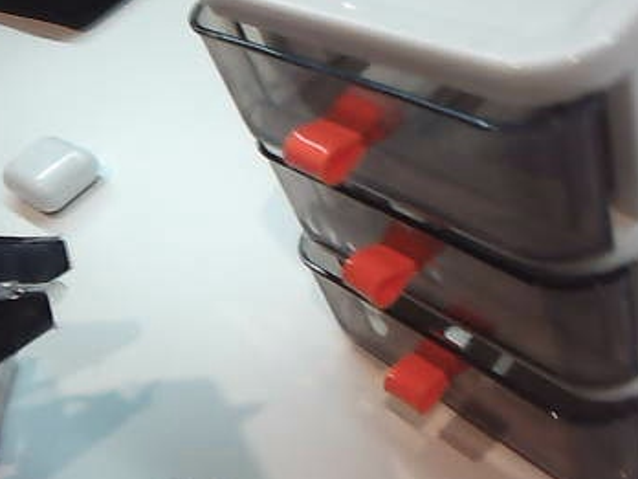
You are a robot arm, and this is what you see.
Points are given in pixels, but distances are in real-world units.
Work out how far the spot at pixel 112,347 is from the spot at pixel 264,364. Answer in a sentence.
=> It comes to 79 millimetres.
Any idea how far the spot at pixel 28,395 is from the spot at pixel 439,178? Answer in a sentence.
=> That's roughly 246 millimetres.
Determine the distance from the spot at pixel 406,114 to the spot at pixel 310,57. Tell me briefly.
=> ~31 millimetres
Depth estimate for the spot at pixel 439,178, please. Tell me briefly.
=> 204 millimetres from the camera.
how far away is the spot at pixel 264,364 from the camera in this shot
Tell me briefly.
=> Somewhere near 343 millimetres.
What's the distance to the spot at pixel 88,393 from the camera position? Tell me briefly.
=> Close to 360 millimetres.
